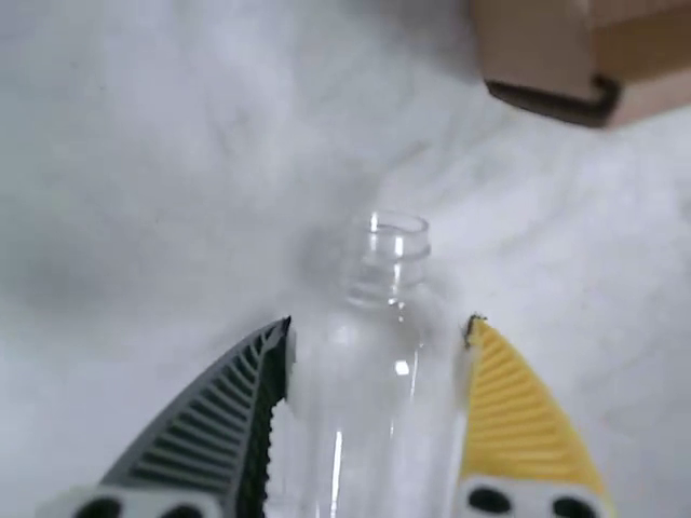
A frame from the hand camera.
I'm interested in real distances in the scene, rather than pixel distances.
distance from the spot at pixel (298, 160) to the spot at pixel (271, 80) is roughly 19 mm
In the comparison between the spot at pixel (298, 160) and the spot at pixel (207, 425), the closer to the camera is the spot at pixel (207, 425).
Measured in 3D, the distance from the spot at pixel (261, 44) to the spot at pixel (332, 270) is 58 mm.
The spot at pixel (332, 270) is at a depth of 131 mm.
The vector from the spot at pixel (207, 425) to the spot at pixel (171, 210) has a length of 58 mm.
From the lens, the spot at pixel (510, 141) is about 121 mm away.
